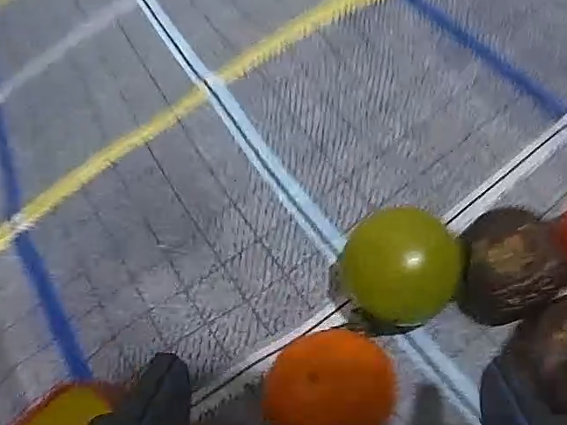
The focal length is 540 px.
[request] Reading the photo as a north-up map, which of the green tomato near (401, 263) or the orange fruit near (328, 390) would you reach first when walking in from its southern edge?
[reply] the orange fruit
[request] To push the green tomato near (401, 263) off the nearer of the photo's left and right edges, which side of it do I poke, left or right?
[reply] left
